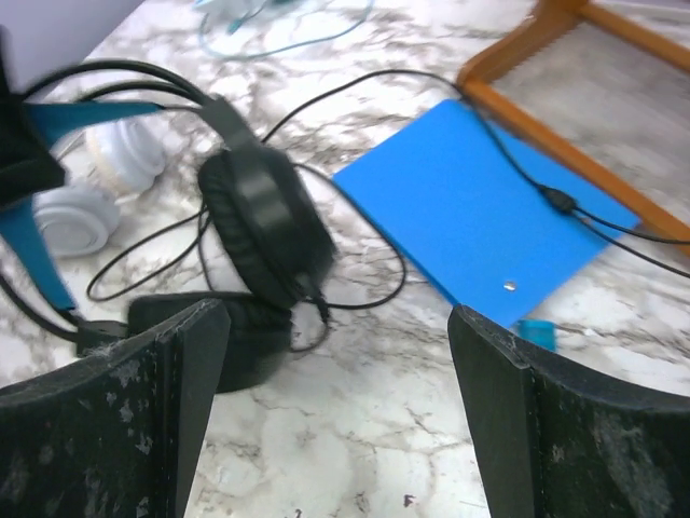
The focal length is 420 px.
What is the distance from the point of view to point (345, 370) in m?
0.345

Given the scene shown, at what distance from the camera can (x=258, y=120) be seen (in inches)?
19.56

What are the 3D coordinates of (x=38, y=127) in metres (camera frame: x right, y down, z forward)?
(-0.194, -0.084, 0.261)

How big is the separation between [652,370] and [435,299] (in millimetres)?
167

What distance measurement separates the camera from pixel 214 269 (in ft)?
1.351

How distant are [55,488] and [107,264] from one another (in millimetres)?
422

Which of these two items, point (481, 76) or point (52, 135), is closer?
point (52, 135)

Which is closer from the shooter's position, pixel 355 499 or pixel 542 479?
pixel 542 479

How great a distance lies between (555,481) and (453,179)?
35.4 centimetres

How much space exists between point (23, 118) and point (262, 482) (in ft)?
0.954

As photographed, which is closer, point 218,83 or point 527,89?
point 527,89

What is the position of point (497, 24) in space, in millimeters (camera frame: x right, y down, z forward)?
(181, -288, 507)

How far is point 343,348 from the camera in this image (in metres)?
0.354

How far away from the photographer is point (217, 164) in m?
0.236

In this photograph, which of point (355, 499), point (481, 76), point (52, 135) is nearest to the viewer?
point (52, 135)

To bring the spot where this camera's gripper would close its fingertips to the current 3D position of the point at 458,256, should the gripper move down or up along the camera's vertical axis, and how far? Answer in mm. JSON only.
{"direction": "up", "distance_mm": 24}

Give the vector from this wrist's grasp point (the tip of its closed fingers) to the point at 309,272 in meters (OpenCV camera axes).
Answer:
(-0.016, -0.014, 0.089)

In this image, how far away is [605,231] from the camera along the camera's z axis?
341 mm

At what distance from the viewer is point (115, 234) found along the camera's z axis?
0.452 metres

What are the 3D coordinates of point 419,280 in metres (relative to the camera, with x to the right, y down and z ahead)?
(0.063, 0.016, 0.371)

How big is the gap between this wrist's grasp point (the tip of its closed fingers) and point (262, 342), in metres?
0.106

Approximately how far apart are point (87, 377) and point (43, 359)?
15.65 inches

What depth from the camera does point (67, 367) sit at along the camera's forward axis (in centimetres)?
9.0

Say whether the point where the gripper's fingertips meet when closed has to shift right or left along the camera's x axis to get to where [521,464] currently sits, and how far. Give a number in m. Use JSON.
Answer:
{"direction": "right", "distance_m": 0.042}

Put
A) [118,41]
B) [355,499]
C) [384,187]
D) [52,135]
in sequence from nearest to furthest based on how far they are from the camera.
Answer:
[52,135] → [355,499] → [384,187] → [118,41]

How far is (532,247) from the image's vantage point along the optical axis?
34.8 centimetres

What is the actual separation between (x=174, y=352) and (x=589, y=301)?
0.332 m
